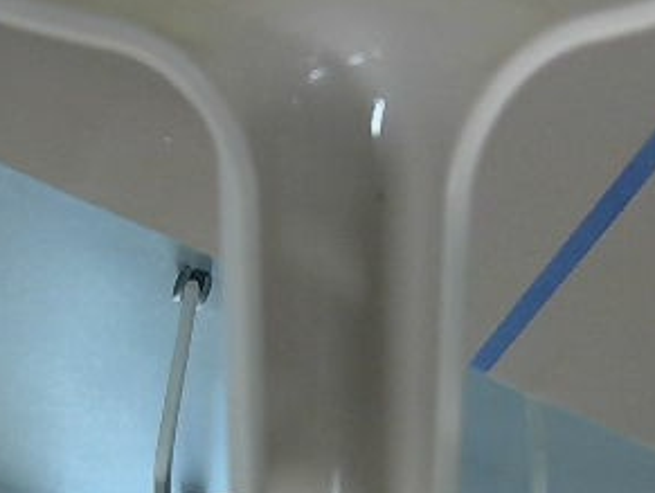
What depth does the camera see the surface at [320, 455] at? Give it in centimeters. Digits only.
13.6

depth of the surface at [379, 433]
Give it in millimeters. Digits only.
136

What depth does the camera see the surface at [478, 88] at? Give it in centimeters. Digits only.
13.7

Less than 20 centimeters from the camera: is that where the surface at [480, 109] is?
yep

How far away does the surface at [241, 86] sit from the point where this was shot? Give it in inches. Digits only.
5.3

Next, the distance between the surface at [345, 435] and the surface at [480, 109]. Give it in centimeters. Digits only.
4.5

